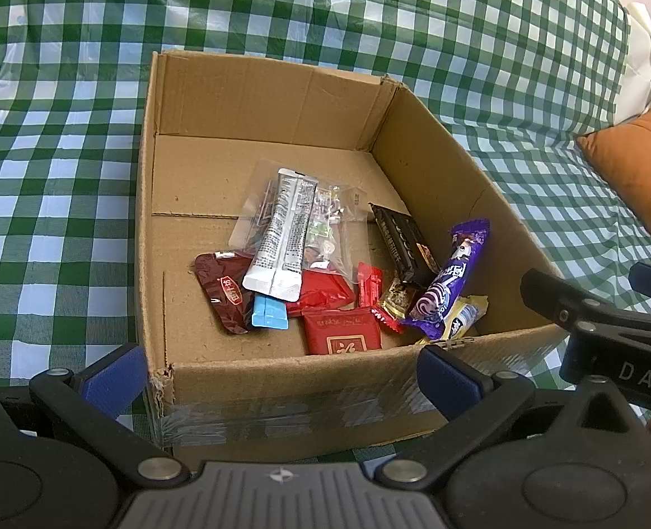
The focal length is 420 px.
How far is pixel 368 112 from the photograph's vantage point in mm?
477

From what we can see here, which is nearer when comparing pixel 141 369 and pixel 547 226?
pixel 141 369

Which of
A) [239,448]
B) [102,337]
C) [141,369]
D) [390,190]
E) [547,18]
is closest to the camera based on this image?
[141,369]

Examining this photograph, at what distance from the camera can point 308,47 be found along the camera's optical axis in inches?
23.02

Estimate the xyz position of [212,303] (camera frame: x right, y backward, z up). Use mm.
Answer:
(-82, -296, -29)

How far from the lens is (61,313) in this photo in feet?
0.917

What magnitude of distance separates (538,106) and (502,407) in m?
0.906

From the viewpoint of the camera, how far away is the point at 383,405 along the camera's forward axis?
0.215 m

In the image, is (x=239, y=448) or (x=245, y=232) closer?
(x=239, y=448)

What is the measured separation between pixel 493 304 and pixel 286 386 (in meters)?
0.239

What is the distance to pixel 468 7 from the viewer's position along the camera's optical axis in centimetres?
62.2

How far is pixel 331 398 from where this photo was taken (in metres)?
0.192

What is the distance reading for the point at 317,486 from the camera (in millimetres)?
57

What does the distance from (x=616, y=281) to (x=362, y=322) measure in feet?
1.677

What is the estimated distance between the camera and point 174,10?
0.481 meters

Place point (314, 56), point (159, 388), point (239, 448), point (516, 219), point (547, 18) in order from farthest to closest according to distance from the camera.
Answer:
1. point (547, 18)
2. point (314, 56)
3. point (516, 219)
4. point (239, 448)
5. point (159, 388)

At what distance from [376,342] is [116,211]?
274mm

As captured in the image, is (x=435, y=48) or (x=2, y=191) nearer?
(x=2, y=191)

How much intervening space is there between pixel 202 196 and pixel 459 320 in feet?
0.840

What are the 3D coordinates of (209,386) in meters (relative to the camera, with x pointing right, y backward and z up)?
(-0.046, -0.158, -0.049)

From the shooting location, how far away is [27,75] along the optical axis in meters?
0.436

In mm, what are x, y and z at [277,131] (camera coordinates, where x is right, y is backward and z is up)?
(-54, -467, 155)

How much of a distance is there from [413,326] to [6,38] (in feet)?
2.101
